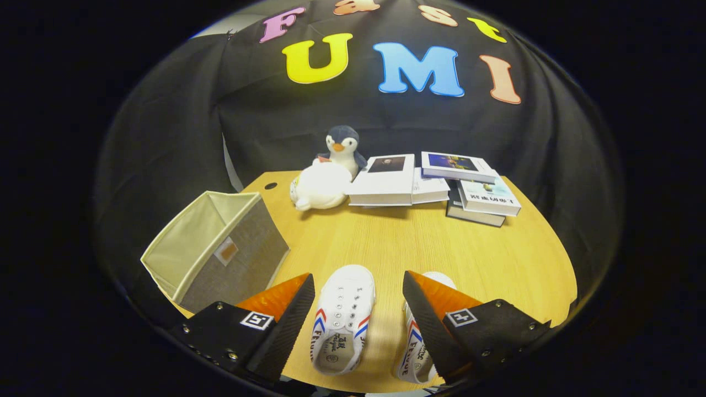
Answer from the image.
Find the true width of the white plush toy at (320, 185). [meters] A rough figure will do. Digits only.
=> 0.17
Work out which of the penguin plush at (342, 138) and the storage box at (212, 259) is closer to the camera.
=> storage box
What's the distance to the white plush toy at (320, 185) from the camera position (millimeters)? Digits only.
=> 461
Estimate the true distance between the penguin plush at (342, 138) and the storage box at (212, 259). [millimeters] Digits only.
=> 480
